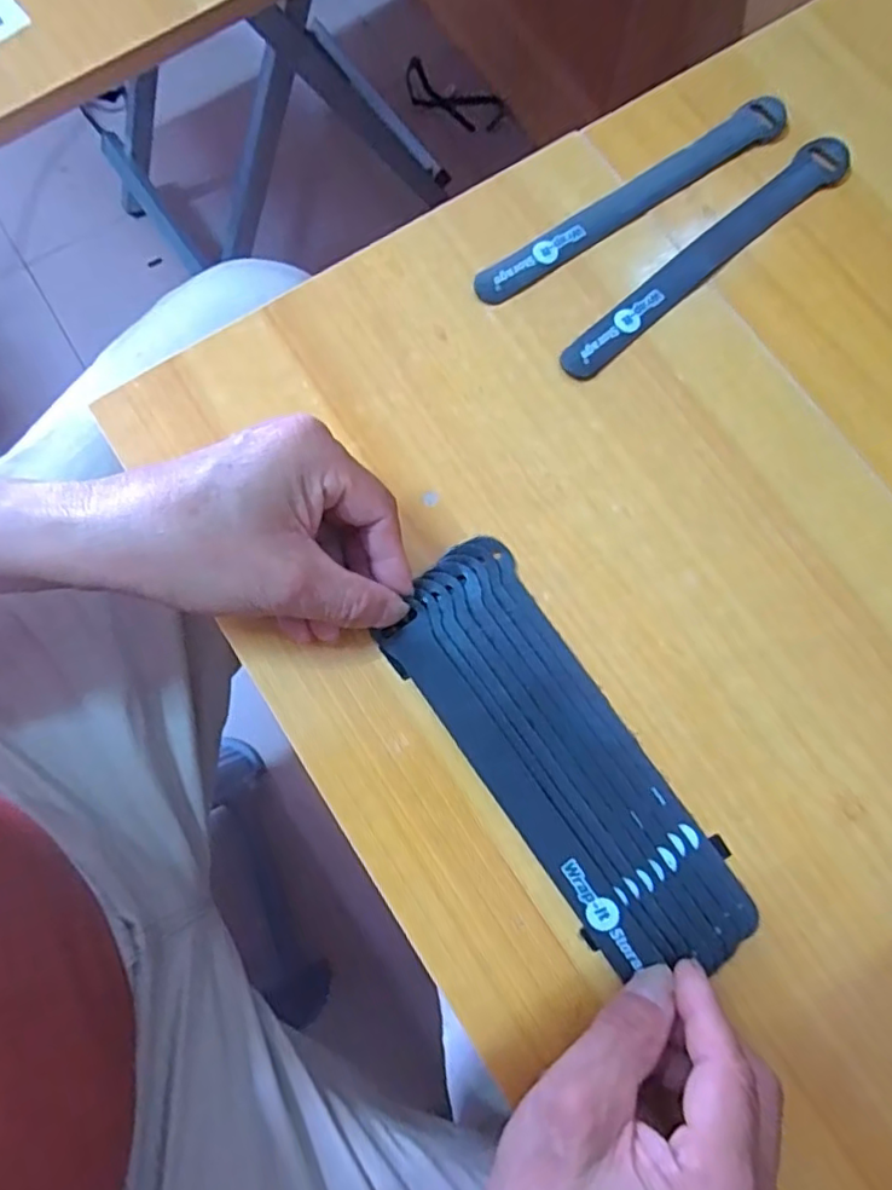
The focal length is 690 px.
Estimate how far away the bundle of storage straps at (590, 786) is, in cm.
29.5
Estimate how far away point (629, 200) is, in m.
0.361
